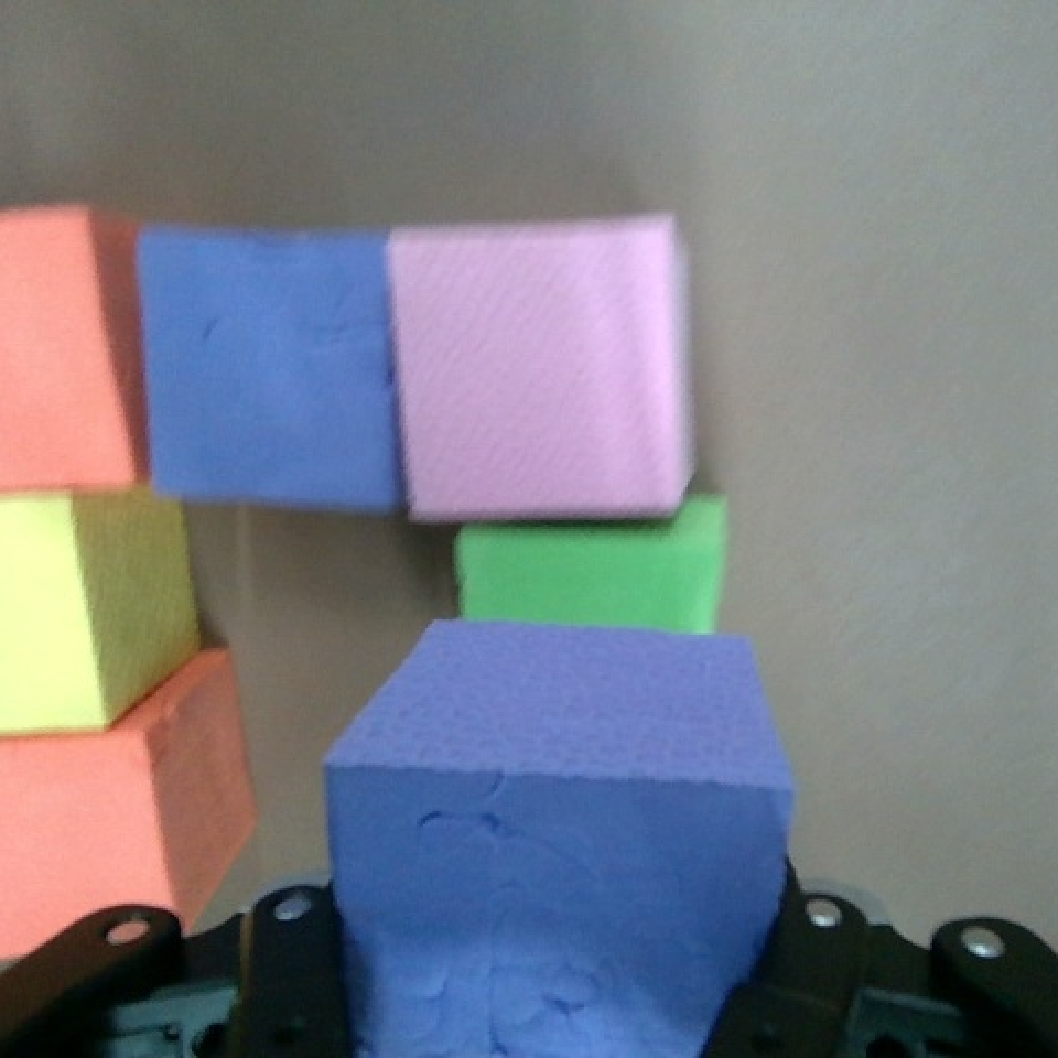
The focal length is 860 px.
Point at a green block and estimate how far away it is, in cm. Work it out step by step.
Location: (596, 574)
Edges: (455, 563), (724, 563)
Size in pixels = 724 − 455 = 269 px
Actual size ≈ 6.0 cm
Depth = focal length × actual size ÷ size in pixels = 860 × 6.0 ÷ 269 = 19.2 cm
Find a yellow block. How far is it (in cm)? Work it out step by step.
Location: (47, 607)
Edges: (53, 491), (63, 733)
Size in pixels = √((63 − 53)² + (733 − 491)²) = 242 px
Actual size ≈ 6.0 cm
Depth = focal length × actual size ÷ size in pixels = 860 × 6.0 ÷ 242 = 21.3 cm
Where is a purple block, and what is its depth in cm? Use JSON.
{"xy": [560, 851], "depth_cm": 10.6}
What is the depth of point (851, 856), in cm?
26.6
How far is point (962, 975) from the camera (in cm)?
10.2
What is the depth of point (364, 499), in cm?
19.4
